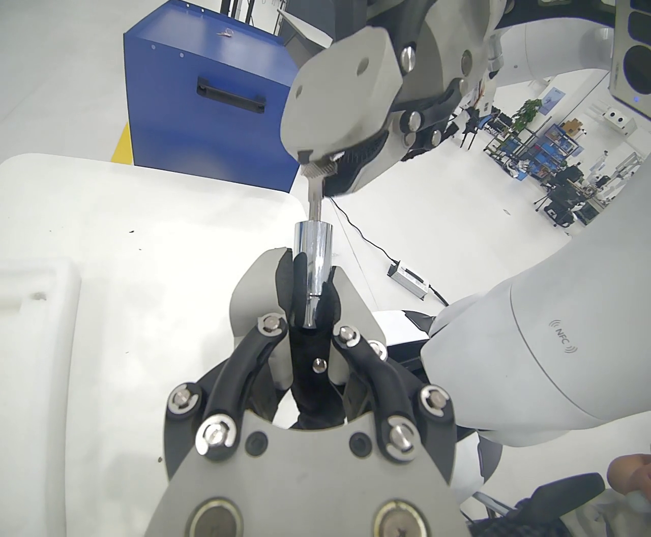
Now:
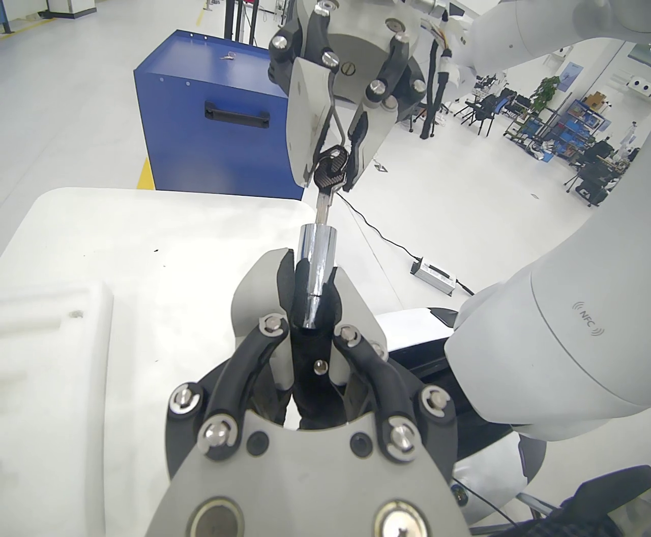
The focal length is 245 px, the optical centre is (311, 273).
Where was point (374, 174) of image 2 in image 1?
hidden
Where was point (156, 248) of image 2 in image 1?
[132, 230]
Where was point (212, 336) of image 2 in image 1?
[189, 329]
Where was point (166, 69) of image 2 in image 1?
[158, 37]
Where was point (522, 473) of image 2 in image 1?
[480, 473]
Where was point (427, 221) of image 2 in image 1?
[407, 226]
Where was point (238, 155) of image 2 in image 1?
[228, 138]
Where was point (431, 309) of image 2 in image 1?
[406, 312]
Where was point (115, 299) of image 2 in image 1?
[83, 281]
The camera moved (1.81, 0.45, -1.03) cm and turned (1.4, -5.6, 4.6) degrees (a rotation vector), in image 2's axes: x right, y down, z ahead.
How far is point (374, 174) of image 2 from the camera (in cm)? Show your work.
Same point in image 1: hidden, so can't triangulate
Depth ≈ 237.8 cm
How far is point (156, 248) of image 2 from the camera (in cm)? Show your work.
Same point in image 1: (132, 230)
Lens distortion: small
Corrected for the turn = (132, 230) rotated by (-1.4, 5.6, -4.6) degrees = (164, 251)
Disparity in x = 164 - 156 = 8 px, too small to triangulate
Depth ≈ 44.6 cm
